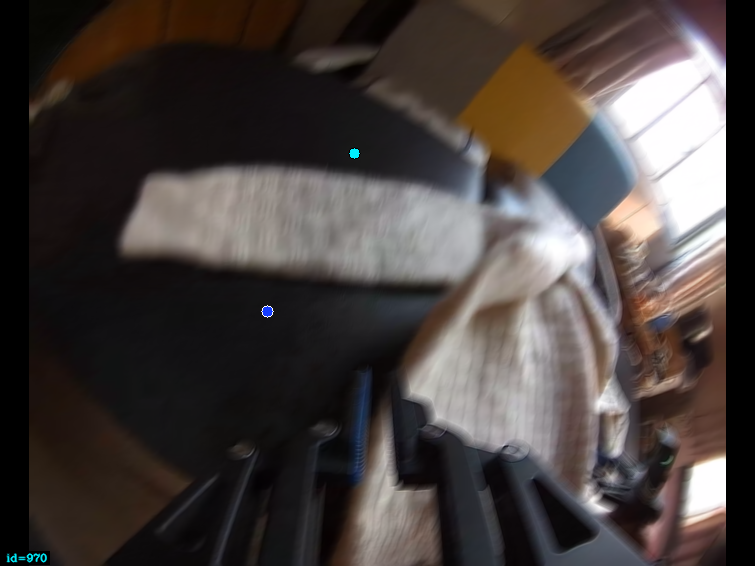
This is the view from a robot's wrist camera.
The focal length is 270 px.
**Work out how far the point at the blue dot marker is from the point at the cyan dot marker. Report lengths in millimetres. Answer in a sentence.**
The distance from the point at the blue dot marker to the point at the cyan dot marker is 210 mm.

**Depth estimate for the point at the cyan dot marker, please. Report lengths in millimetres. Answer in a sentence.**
The camera sees the point at the cyan dot marker at a depth of 267 mm.

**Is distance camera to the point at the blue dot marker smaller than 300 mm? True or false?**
True.

